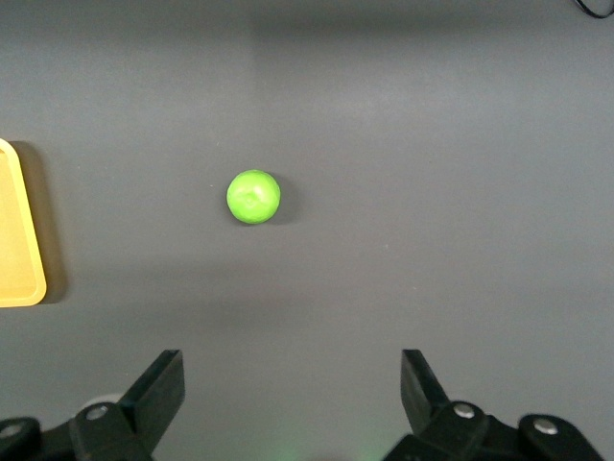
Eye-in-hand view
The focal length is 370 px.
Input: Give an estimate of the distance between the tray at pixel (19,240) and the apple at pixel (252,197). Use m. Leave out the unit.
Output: 0.403
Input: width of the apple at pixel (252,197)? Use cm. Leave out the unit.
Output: 7.6
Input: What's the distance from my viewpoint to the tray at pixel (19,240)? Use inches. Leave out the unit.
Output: 23.3
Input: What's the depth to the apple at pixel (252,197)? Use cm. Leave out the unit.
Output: 50.5
